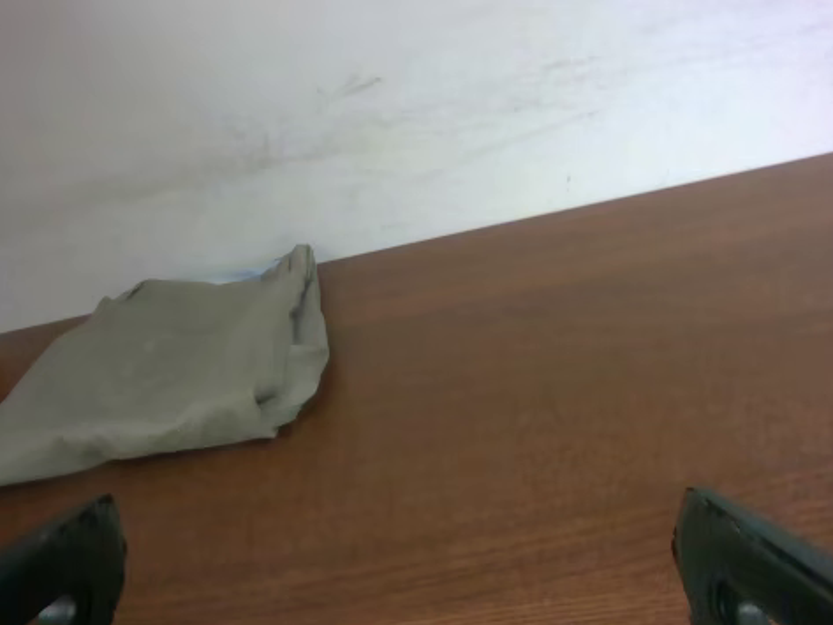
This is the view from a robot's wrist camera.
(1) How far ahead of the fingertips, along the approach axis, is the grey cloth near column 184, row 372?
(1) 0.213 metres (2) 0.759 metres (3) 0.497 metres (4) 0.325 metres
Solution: 4
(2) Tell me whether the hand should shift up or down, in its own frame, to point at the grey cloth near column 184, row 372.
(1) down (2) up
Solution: 1
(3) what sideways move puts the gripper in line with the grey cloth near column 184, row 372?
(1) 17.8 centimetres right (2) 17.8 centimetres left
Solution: 2
